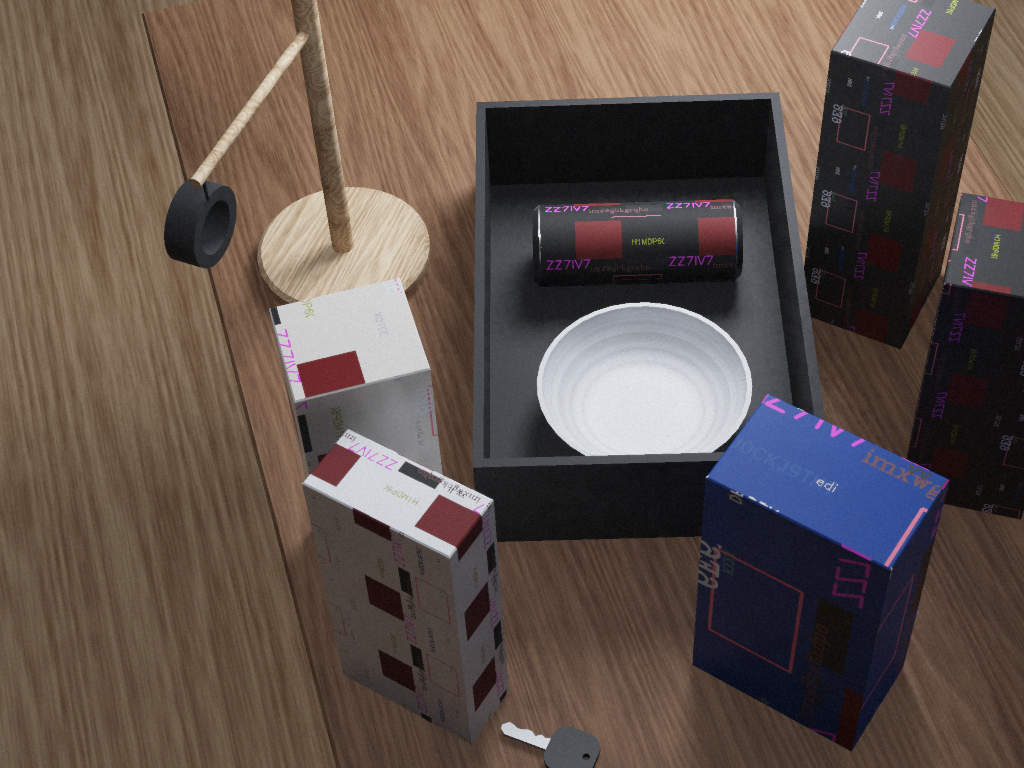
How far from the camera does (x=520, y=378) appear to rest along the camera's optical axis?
1.17 meters

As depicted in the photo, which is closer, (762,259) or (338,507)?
(338,507)

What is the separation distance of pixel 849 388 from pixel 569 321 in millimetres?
184

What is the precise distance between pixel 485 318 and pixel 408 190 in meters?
0.19

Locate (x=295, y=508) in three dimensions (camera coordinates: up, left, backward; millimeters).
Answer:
(-75, 131, -1120)

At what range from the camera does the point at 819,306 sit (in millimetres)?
1186

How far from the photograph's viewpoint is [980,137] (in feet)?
7.39

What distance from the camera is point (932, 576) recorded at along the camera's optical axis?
1072 millimetres

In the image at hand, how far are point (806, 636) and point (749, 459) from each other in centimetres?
10.7

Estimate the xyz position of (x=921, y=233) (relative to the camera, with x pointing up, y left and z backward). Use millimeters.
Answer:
(89, -242, -1096)

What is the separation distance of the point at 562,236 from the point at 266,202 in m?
0.23

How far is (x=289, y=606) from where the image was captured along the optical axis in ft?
6.13

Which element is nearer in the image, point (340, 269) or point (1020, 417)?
point (1020, 417)

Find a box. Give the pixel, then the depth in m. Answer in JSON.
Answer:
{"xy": [892, 160], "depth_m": 1.065}

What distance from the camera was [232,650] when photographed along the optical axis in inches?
72.46

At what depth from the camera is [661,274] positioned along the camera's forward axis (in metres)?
1.19

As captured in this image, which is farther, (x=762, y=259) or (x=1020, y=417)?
(x=762, y=259)

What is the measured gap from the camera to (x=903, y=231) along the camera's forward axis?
1.10 m
